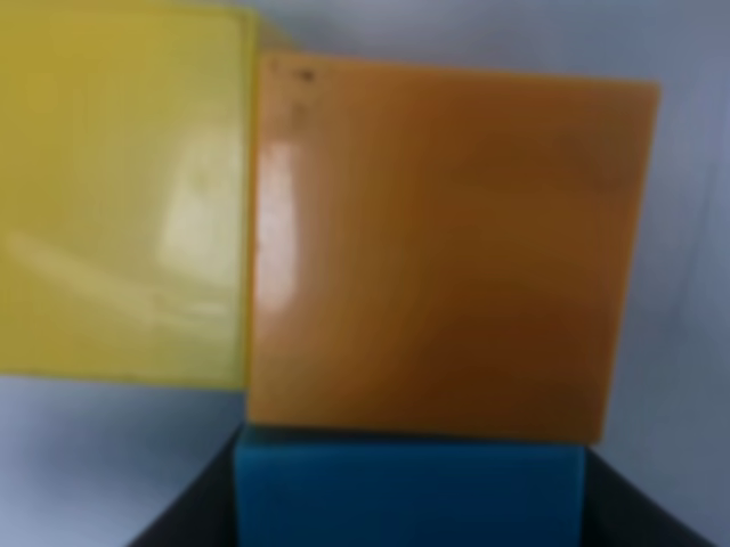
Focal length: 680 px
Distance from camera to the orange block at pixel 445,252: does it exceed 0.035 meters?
yes
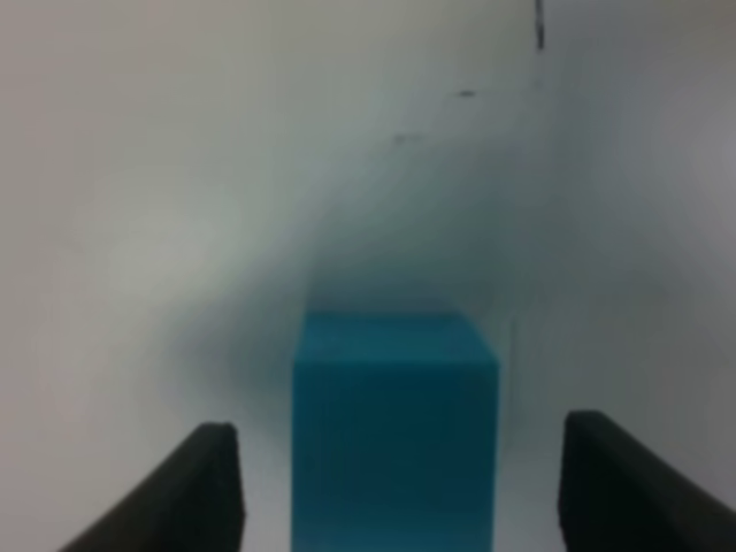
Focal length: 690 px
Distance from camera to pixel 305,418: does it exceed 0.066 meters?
yes
